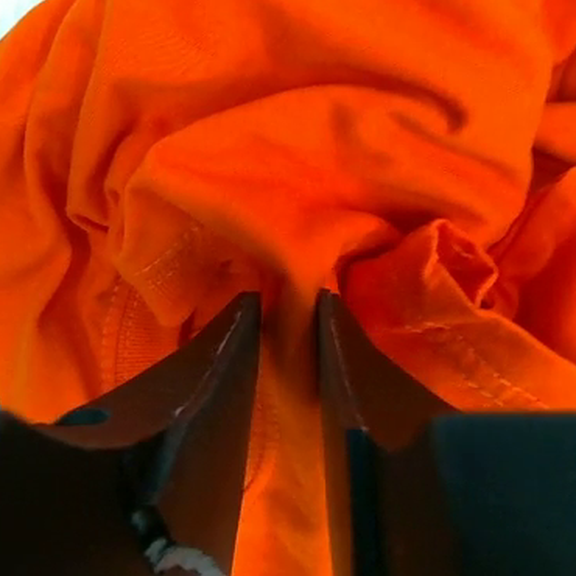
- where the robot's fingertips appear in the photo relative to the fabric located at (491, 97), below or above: below
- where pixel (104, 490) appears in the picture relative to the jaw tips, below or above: below
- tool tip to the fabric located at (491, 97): 0.07 metres
